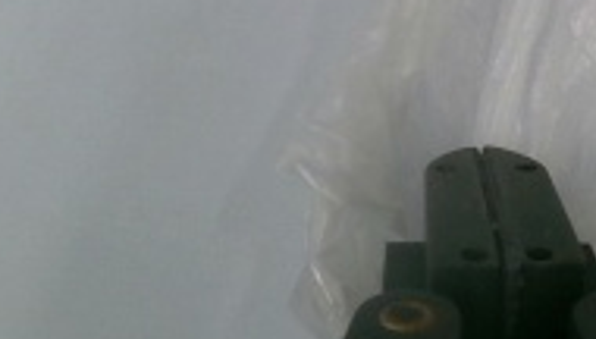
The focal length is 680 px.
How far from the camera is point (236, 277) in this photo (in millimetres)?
130

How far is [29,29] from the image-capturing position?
0.156m

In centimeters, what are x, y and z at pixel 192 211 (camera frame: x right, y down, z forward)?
(-1.9, 0.8, 13.5)

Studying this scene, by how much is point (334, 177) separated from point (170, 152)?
0.041 metres

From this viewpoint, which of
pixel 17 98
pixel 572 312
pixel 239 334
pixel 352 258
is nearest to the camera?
pixel 572 312

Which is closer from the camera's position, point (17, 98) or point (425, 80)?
point (425, 80)

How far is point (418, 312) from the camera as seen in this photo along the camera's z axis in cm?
7.3

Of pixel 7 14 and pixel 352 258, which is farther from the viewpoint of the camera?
pixel 7 14

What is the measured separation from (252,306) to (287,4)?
58 millimetres

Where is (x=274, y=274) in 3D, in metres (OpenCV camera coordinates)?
(-0.004, 0.019, 0.127)

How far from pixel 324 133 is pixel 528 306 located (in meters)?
0.053

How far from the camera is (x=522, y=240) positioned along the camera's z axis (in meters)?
0.080

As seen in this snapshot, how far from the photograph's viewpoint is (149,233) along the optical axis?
0.138 m

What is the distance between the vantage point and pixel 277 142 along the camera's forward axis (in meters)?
0.132

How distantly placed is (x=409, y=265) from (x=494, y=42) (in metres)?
0.047

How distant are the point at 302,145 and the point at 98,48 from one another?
0.174ft

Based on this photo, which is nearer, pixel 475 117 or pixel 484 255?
pixel 484 255

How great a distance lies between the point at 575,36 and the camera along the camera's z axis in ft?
0.356

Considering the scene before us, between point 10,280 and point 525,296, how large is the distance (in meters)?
0.108

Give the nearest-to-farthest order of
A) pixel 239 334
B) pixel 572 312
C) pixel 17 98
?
pixel 572 312
pixel 239 334
pixel 17 98

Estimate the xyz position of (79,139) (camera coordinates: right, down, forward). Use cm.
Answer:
(-4.3, -0.6, 14.7)

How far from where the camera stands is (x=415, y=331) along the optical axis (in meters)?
0.070

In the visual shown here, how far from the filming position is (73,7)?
0.153m
